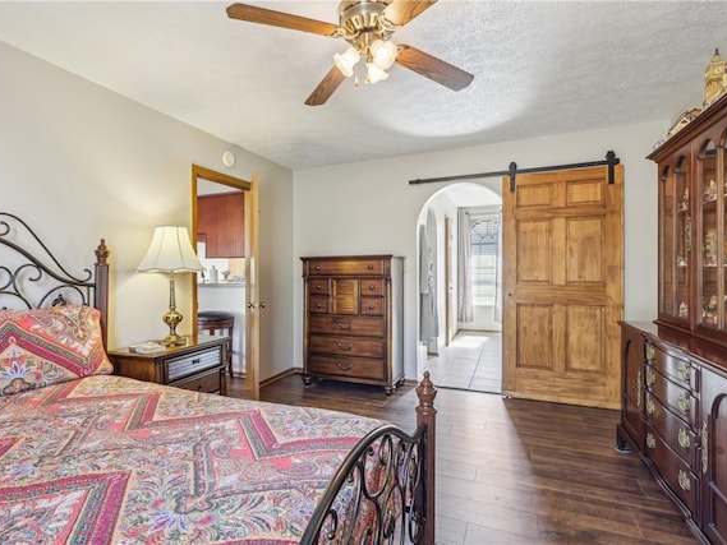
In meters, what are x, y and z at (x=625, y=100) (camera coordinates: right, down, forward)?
(1.96, -1.29, 2.90)

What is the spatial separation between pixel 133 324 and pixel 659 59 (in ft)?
12.6

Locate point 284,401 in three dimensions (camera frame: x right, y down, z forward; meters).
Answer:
(-0.76, 1.22, 3.57)

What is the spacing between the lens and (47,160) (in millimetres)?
2174

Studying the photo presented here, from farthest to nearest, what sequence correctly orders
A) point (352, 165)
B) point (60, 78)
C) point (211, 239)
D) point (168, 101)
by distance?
1. point (211, 239)
2. point (352, 165)
3. point (168, 101)
4. point (60, 78)

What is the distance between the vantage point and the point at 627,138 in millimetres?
3432

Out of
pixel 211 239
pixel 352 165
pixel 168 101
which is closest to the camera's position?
pixel 168 101

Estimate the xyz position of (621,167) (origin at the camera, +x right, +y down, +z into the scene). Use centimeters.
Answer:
(229, -93, 343)

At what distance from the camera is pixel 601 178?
3.48 meters

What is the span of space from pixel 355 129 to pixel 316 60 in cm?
114

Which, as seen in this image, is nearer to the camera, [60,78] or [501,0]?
[501,0]

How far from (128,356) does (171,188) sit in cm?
142

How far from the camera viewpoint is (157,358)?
224 centimetres

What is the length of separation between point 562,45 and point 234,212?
14.4 ft

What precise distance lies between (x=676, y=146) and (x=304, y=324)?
334cm

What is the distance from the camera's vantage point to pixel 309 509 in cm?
87

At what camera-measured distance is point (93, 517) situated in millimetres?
806

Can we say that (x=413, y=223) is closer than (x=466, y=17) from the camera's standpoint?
No

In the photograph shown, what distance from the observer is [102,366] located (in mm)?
2017

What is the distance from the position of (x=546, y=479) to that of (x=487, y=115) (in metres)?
2.64

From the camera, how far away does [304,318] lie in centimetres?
410

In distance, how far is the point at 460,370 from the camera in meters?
4.70

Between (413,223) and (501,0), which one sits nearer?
(501,0)
